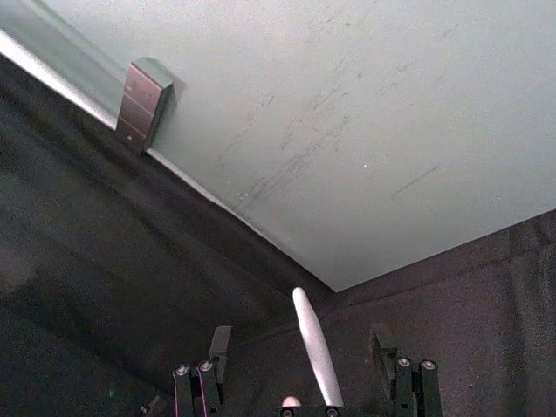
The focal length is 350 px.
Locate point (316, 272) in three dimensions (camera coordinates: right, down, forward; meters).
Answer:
(0.123, 0.206, 1.104)

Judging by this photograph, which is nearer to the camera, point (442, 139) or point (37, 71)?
point (442, 139)

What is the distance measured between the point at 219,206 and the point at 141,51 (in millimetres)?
456

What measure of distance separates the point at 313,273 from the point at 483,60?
77.0cm

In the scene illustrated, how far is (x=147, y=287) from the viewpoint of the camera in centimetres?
90.2

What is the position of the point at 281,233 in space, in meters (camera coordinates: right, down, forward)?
(0.010, 0.074, 1.019)

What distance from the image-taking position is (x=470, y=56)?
511 mm

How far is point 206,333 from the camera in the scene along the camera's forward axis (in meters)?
0.940

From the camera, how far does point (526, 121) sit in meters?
0.546

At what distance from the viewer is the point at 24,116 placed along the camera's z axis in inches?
33.06

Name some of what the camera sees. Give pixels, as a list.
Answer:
- spoon handle [312, 347]

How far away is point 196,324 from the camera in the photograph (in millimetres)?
934

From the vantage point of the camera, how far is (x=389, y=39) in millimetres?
537

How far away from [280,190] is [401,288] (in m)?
0.495

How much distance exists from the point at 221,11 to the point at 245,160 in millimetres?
336

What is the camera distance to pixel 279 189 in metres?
0.886

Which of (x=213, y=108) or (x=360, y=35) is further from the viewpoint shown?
(x=213, y=108)
